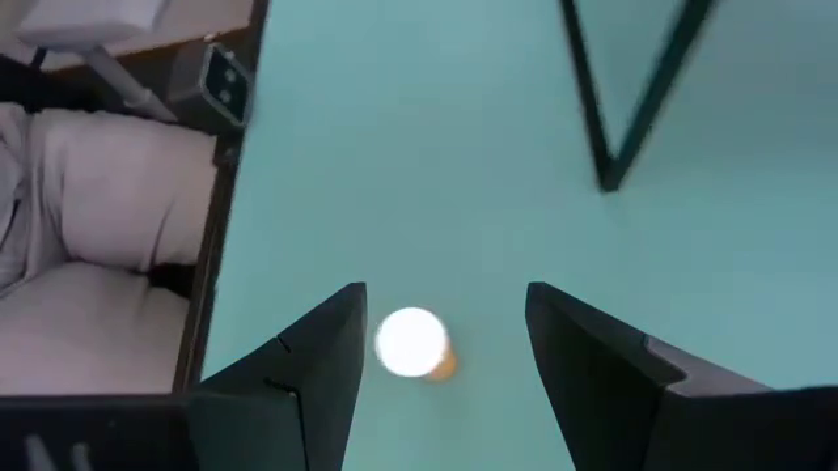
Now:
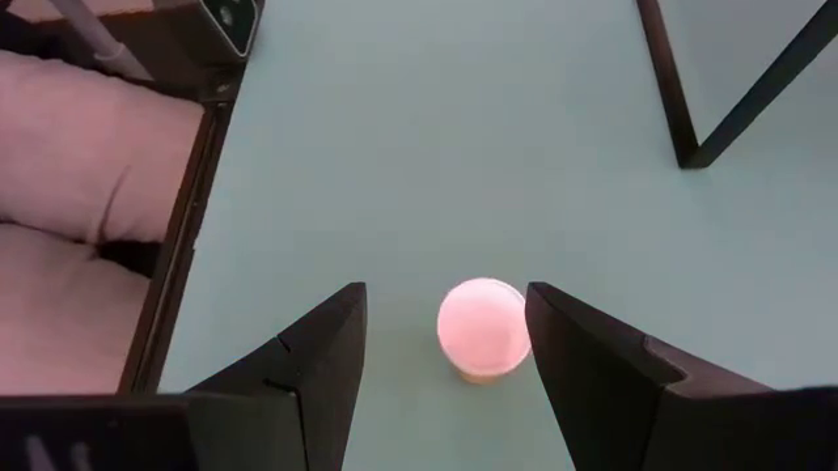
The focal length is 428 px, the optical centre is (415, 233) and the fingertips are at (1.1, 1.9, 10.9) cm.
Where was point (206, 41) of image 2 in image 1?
[211, 118]
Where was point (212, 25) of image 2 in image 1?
[215, 105]
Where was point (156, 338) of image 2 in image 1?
[195, 353]
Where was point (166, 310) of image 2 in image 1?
[201, 328]
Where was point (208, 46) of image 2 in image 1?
[214, 122]
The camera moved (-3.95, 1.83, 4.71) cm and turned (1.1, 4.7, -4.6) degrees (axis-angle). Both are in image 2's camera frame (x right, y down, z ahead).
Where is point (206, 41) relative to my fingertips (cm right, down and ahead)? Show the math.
In image 1: (211, 118)
Lens distortion: small
Without the rotation = (211, 118) rotated by (-1.1, -4.7, 4.6) degrees = (178, 104)
Parallax in y = 104 - 41 = 63 px
Pixels from centre = 104 - 233 = -129 px
Depth = (focal length * move down - pixels from centre * move ahead) / parallax = (428 * 1.83 - (-129) * 4.71) / 63 = (783.24 - (-607.59)) / 63 = 1390.83 / 63 = 22.1 cm
Right of the camera ~ -11.0 cm
Down from the camera ~ -10.1 cm
Offset = (right, down, depth) - fingertips = (-11.0, -10.1, 22.1) - (1.1, 1.9, 10.9) = (-12.1, -12.0, 11.2) cm
Between the fingers? no
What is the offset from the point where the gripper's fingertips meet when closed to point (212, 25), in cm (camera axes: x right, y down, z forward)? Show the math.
In image 1: (215, 105)
Lens distortion: small
Without the rotation = (215, 105) rotated by (-1.1, -4.7, 4.6) degrees = (183, 91)
Parallax in y = 91 - 25 = 66 px
Pixels from centre = 91 - 233 = -142 px
Depth = (focal length * move down - pixels from centre * move ahead) / parallax = (428 * 1.83 - (-142) * 4.71) / 66 = (783.24 - (-668.82)) / 66 = 1452.06 / 66 = 22.0 cm
Right of the camera ~ -10.6 cm
Down from the camera ~ -10.9 cm
Offset = (right, down, depth) - fingertips = (-10.6, -10.9, 22.0) - (1.1, 1.9, 10.9) = (-11.7, -12.8, 11.1) cm
Between the fingers? no
